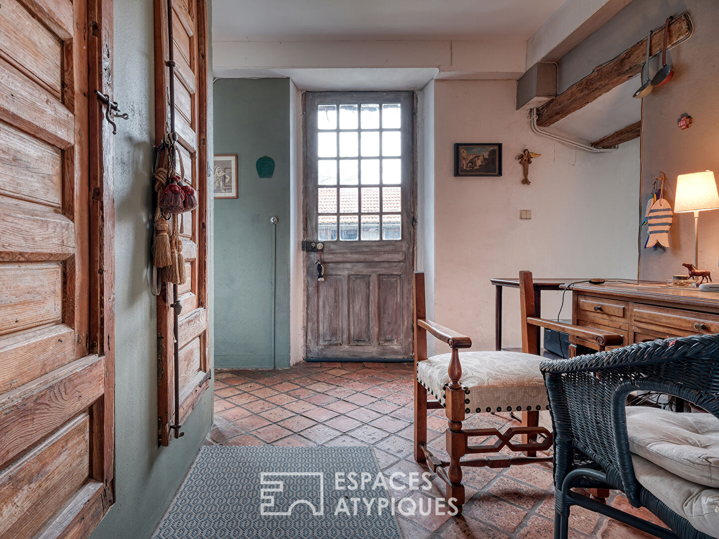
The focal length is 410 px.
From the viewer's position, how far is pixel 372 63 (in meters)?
3.61

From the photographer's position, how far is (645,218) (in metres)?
2.50

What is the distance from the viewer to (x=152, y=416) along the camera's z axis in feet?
4.88

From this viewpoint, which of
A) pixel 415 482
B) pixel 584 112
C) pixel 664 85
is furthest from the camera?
pixel 584 112

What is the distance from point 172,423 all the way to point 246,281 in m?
2.27

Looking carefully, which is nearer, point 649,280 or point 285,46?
point 649,280

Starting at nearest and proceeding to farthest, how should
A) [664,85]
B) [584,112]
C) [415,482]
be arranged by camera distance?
1. [415,482]
2. [664,85]
3. [584,112]

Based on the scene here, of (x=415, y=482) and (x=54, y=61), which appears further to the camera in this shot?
(x=415, y=482)

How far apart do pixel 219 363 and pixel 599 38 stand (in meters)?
4.02

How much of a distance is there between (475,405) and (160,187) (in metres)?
1.43

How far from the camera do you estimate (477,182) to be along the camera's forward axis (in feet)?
12.4

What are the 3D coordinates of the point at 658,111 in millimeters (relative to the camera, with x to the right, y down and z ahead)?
(1774, -940, 2432)

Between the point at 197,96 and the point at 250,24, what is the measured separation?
1.69 metres

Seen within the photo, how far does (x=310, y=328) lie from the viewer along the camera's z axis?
13.4 feet

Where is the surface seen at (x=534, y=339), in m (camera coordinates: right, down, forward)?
(0.90, 0.36, 2.11)

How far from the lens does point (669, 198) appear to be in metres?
2.37

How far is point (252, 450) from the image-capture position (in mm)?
2115

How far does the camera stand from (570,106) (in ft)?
10.8

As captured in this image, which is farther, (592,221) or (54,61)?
(592,221)

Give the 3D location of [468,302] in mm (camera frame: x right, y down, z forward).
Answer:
(1012, 303, 3807)

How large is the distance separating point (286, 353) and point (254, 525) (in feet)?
7.54

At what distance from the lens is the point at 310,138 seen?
4.09 meters

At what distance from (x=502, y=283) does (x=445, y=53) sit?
2.20m
